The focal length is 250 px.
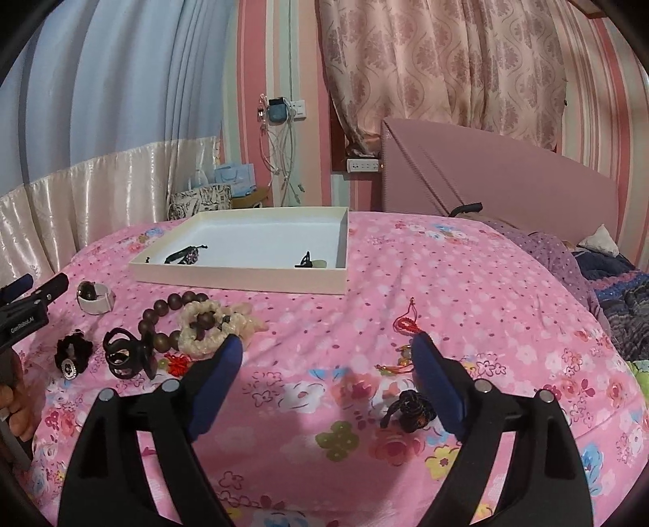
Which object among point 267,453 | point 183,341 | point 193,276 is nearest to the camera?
point 267,453

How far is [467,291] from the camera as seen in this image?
0.878 ft

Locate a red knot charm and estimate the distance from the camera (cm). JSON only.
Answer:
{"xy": [408, 324], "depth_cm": 22.9}

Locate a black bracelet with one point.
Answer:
(183, 256)

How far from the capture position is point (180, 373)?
0.564 ft

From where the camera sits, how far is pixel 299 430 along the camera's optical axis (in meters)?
0.140

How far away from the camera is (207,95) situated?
880 mm

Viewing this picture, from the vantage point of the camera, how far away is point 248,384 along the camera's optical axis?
0.173 metres

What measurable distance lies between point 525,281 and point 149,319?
492 mm

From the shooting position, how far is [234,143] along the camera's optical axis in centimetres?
107.3

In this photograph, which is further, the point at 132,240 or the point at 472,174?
the point at 472,174

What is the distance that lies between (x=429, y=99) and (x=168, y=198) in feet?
3.824

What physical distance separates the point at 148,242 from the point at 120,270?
11.9 cm

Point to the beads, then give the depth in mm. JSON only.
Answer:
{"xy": [162, 320], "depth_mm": 238}

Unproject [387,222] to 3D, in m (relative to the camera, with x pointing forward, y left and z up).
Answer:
(0.471, -0.120, 0.086)

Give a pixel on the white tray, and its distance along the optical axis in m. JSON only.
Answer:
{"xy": [243, 280], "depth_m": 0.287}

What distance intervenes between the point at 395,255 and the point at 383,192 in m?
0.747

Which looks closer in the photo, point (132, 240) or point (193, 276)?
point (193, 276)

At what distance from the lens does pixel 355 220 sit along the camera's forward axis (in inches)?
19.34

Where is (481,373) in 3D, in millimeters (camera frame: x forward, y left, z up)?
(167, -131, -90)

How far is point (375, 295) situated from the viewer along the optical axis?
0.274m
